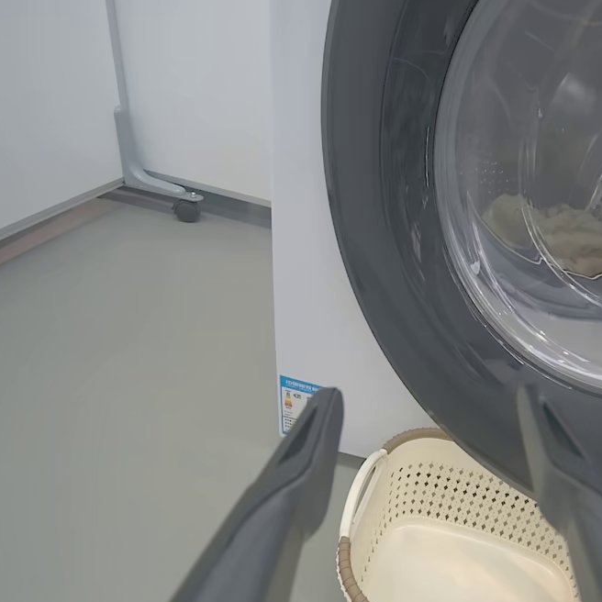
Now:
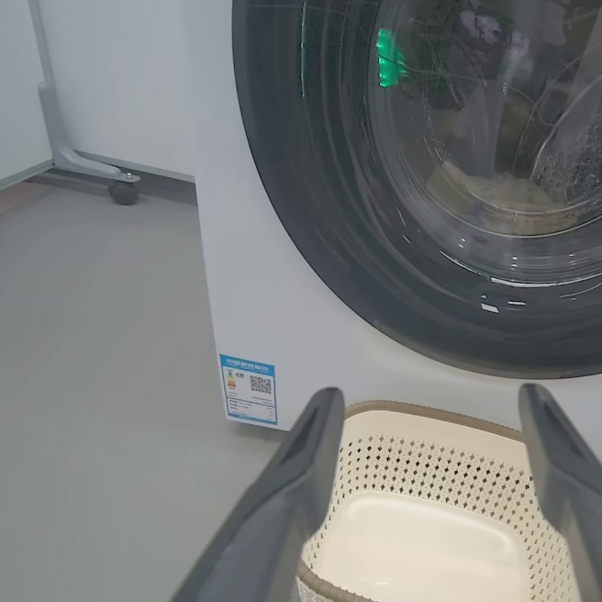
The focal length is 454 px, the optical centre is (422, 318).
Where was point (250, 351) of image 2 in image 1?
[310, 374]
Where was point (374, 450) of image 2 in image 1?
[423, 476]
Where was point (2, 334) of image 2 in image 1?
[74, 343]
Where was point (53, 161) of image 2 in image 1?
[124, 180]
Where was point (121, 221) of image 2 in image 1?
[183, 237]
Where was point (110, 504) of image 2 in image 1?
[170, 513]
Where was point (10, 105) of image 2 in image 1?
[89, 128]
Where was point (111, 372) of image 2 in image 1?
[173, 384]
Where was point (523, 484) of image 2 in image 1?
hidden
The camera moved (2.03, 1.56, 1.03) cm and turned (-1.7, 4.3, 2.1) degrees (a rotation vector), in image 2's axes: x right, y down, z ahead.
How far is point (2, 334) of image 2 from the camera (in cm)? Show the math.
In image 1: (74, 343)
Lens distortion: too large to triangulate
Depth by eye ≈ 57.8 cm
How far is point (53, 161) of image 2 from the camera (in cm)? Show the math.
In image 1: (124, 180)
Lens distortion: too large to triangulate
Depth by eye ≈ 83.1 cm
